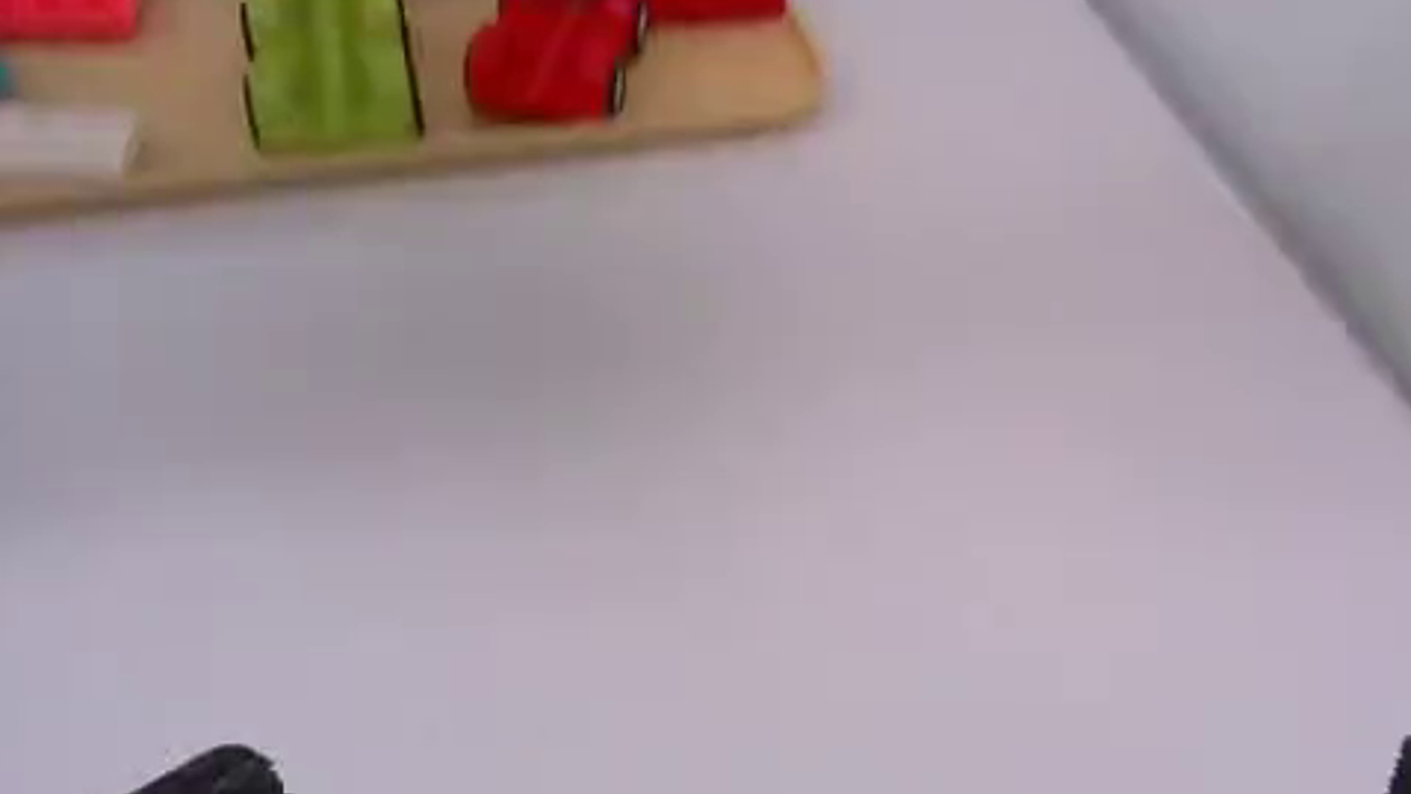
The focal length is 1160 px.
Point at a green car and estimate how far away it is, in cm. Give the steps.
Pixel: (332, 87)
Edges: (250, 70), (413, 63)
Span in pixels = sqrt((413 - 250)^2 + (70 - 63)^2) = 163 px
True span: about 5.8 cm
Depth = focal length * true span / span in pixels = 1160 * 5.8 / 163 = 41.3 cm
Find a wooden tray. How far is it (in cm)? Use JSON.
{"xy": [704, 87], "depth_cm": 50.6}
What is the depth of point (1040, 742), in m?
0.342
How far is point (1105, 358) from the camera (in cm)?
44.5
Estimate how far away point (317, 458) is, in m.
0.365
